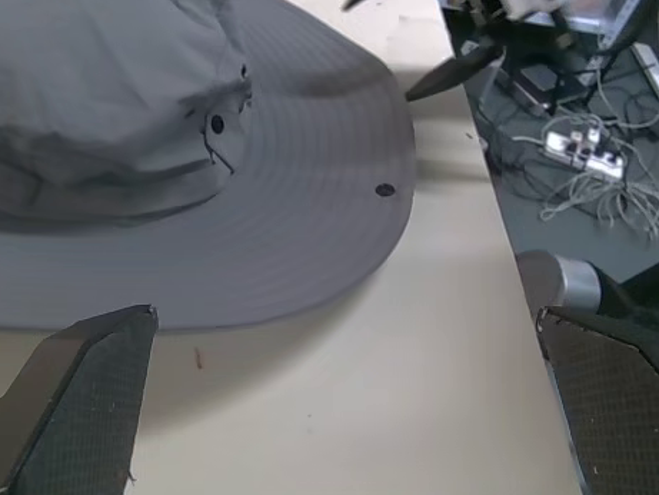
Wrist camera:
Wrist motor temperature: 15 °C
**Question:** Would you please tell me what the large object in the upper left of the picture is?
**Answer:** It is a grey hat with a wide brim.

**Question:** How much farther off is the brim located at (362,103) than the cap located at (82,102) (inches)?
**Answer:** 4.9 inches

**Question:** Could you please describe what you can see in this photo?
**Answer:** A grey wide-brimmed hat with dark eyelets lies on a pale tabletop, between two dark gripper fingers at the bottom corners. Beyond the table's edge, a power strip and a tangle of cables lie on a grey floor. A blurry dark object pokes in over the table near the top.

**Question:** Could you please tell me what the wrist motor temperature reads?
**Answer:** The wrist motor temperature reads 15 °C.

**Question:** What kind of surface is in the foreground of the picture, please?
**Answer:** It is a smooth, pale, off-white tabletop.

